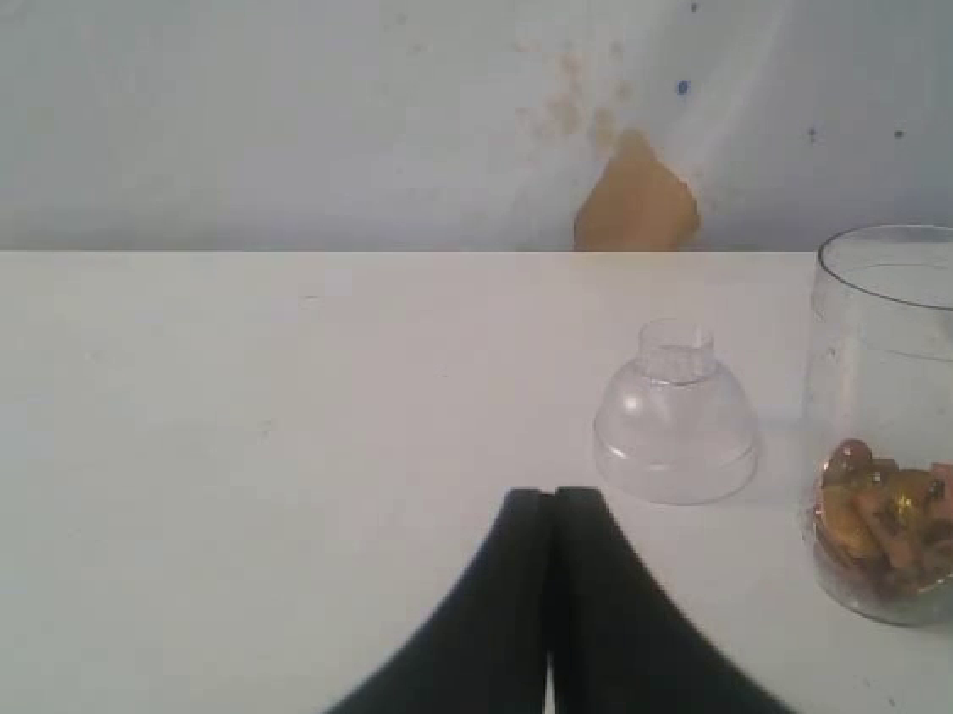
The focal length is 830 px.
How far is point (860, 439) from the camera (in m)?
0.27
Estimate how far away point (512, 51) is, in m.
0.56
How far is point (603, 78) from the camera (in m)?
0.56
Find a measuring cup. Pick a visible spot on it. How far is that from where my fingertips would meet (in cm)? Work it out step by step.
Where the fingertips would meet: pixel (550, 534), depth ≈ 12.0 cm
Measuring cup: pixel (930, 417), depth ≈ 25.0 cm
Forward = object depth - fingertip depth = 25.0 - 12.0 = 13.0 cm
Right of the fingertips ≈ 11.5 cm
Down from the fingertips ≈ -0.1 cm
Distance = √(forward² + right² + down²) = √(13.0² + 11.5² + (-0.1)²) = 17.4 cm
